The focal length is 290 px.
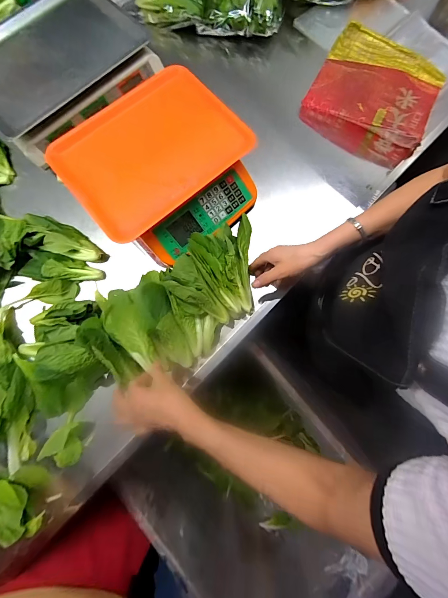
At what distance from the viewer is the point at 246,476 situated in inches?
15.20

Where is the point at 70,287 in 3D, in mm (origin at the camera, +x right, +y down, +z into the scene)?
(-290, -34, 591)

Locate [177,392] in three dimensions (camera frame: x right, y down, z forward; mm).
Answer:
(-63, 127, 455)

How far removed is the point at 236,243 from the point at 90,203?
26.2 cm

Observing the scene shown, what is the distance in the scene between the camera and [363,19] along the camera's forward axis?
24.25 inches

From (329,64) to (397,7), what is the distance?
0.31 metres

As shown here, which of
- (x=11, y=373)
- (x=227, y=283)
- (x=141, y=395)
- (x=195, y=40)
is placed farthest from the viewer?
(x=195, y=40)

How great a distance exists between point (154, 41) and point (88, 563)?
1.10 metres

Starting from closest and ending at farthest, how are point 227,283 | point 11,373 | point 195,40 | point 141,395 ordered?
point 141,395 < point 227,283 < point 11,373 < point 195,40

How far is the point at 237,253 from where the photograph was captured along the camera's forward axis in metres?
0.54

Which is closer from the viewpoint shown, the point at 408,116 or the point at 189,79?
the point at 189,79

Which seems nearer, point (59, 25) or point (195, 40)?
point (59, 25)

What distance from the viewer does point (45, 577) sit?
57.4cm

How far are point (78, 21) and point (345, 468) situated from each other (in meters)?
0.90

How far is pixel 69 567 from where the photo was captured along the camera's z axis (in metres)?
0.59

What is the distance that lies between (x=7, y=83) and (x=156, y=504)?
932 mm

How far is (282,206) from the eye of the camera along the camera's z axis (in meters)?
1.81

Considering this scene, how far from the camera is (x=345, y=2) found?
1.904ft

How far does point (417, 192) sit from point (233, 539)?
3.079 ft

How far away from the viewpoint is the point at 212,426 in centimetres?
40.9

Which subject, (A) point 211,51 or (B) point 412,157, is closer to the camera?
(B) point 412,157

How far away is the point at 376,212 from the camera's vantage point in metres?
0.39

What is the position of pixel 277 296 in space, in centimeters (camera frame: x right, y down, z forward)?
(10.8, -1.2, 55.1)
